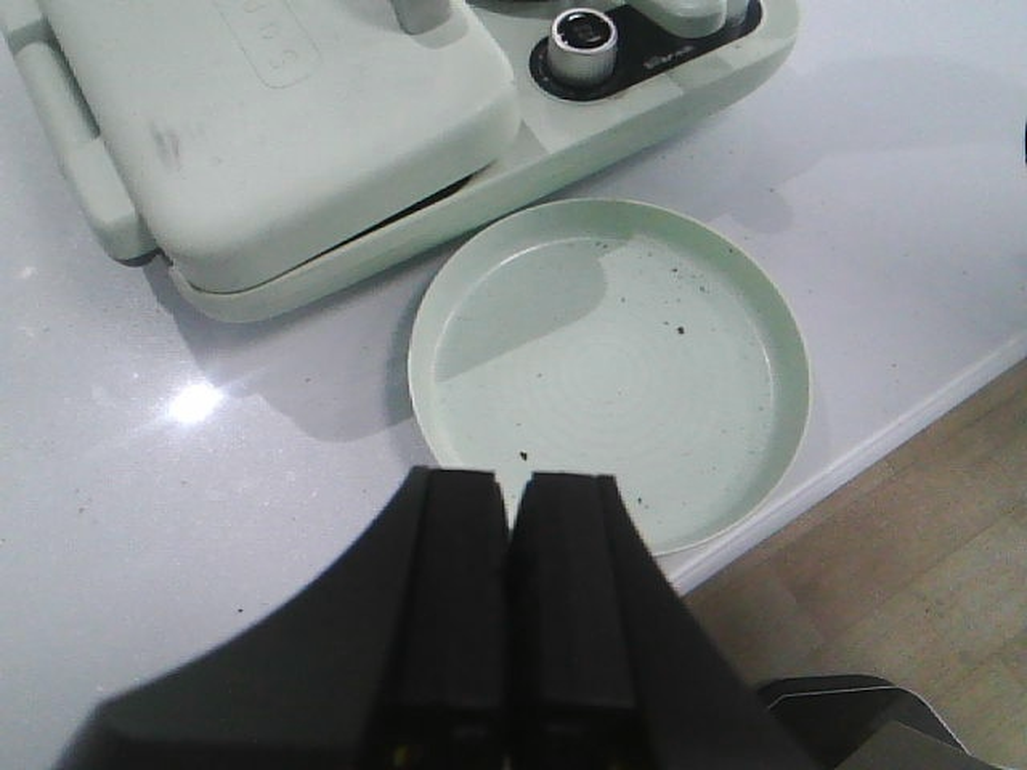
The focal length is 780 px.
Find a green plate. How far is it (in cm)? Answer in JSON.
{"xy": [597, 336], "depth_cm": 38.6}
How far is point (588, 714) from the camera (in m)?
0.070
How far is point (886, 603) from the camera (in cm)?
107.4
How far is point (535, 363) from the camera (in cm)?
37.9
